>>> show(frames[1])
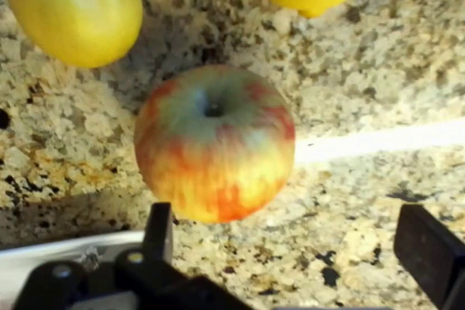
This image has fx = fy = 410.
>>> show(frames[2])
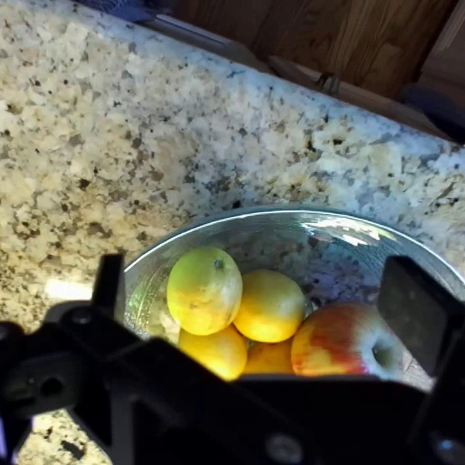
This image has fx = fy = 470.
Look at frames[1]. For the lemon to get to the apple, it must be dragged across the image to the right.
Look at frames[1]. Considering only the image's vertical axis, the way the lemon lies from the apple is up.
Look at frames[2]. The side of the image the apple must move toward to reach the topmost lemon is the left.
